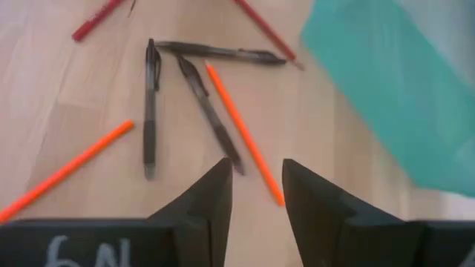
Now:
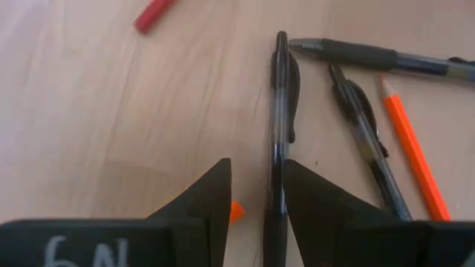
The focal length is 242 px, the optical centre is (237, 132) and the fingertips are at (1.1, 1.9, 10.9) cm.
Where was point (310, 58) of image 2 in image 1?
[166, 51]
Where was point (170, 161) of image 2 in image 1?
[92, 104]
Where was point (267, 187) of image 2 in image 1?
[144, 111]
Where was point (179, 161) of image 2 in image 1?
[97, 105]
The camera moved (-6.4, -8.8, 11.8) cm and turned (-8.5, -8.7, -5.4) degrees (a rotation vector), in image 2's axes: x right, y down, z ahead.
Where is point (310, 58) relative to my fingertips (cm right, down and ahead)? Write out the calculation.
Match in image 1: (166, 51)
Lens distortion: small
Without the rotation = (166, 51) rotated by (8.5, 8.7, 5.4) degrees = (211, 7)
Parallax in x = 211 − 310 = -99 px
Pixels from centre = 211 − 237 = -26 px
Depth = (focal length × move right − pixels from centre × move ahead) ÷ parallax = (242 × (-6.4) − (-26) × 11.8) ÷ (-99) = (-1548.8 − (-306.8)) ÷ (-99) = -1242 ÷ (-99) = 12.5 cm
Right of the camera = (x − centre x) × depth ÷ focal length = (310 − 237) × 12.5 ÷ 242 = 3.8 cm
Down from the camera = (y − centre y) × depth ÷ focal length = (58 − 132) × 12.5 ÷ 242 = -3.8 cm
From the fingertips = (right, down, depth) − fingertips = (3.8, -3.8, 12.5) − (1.1, 1.9, 10.9) = (2.7, -5.7, 1.6) cm
Between the fingers? no
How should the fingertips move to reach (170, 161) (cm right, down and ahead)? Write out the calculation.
Match in image 1: (92, 104)
Lens distortion: small
Without the rotation = (92, 104) rotated by (8.5, 8.7, 5.4) degrees = (139, 59)
Parallax in y = 59 − 161 = -102 px
Pixels from centre = 59 − 132 = -73 px
Depth = (focal length × move down − pixels from centre × move ahead) ÷ parallax = (242 × (-8.8) − (-73) × 11.8) ÷ (-102) = (-2129.6 − (-861.4)) ÷ (-102) = -1268.2 ÷ (-102) = 12.4 cm
Right of the camera = (x − centre x) × depth ÷ focal length = (170 − 237) × 12.4 ÷ 242 = -3.4 cm
Down from the camera = (y − centre y) × depth ÷ focal length = (161 − 132) × 12.4 ÷ 242 = 1.5 cm
From the fingertips = (right, down, depth) − fingertips = (-3.4, 1.5, 12.4) − (1.1, 1.9, 10.9) = (-4.5, -0.4, 1.5) cm
Between the fingers? no
